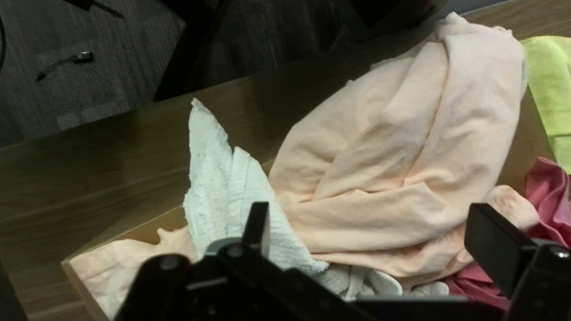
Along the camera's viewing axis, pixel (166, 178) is sixty centimetres out.
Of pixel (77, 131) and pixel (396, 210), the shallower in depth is pixel (396, 210).
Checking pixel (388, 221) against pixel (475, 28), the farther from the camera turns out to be pixel (475, 28).
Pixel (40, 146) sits sixty centimetres from the camera.
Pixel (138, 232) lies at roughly thirty-four centimetres from the camera.
